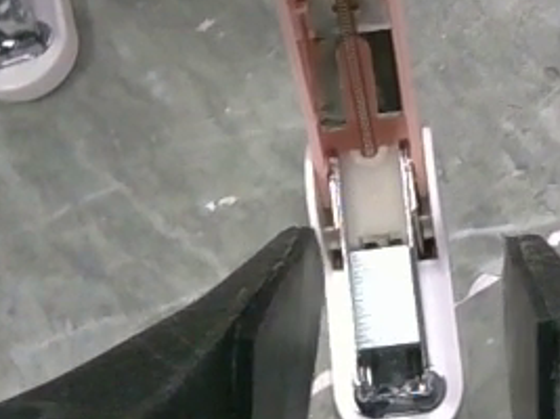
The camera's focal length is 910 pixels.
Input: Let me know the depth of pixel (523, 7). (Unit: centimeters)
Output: Approximately 21.6 cm.
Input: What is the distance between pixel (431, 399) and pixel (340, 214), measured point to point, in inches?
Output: I'd say 1.7 in.
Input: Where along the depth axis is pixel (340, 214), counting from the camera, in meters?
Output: Roughly 0.190 m.
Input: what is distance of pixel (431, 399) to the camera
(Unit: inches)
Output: 7.4 in from the camera.
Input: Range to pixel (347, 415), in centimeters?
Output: Its depth is about 19.2 cm.
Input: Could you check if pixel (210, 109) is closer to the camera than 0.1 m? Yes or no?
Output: no
